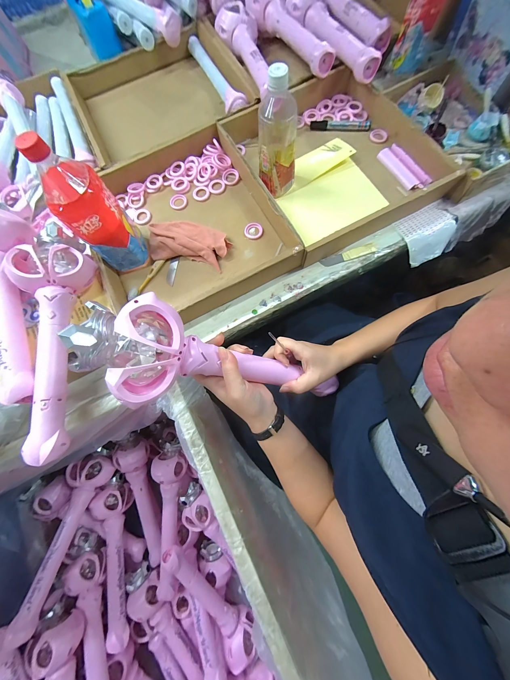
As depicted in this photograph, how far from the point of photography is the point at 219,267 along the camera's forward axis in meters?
0.459

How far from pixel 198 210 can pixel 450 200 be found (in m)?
0.529

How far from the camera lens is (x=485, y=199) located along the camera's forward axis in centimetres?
47.1

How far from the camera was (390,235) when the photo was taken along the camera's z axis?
0.469 metres

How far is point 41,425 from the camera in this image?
0.320m

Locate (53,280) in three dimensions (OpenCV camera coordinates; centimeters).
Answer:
(-32.0, -9.5, 36.4)

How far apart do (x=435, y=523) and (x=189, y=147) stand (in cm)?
70.1

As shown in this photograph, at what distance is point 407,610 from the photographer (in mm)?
143

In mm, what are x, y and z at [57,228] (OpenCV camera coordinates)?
(-324, -184, 375)

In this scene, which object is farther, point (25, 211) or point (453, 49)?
point (453, 49)

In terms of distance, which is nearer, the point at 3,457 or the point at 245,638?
the point at 3,457

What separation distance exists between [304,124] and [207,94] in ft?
0.853

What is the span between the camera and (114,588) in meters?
0.567

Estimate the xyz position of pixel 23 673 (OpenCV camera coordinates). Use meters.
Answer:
(-0.455, 0.657, 0.450)

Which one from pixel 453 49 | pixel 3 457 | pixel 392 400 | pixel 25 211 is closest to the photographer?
pixel 392 400

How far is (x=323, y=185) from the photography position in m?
0.501

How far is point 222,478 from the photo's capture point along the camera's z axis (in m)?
0.365

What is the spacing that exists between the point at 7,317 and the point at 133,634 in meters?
0.810

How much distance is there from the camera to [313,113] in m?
0.540

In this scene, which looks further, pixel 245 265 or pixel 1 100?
pixel 1 100

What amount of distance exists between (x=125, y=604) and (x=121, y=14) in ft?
4.663

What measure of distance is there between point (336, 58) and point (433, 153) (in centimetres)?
30.6

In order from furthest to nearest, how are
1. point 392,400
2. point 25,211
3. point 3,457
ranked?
point 25,211 > point 3,457 > point 392,400
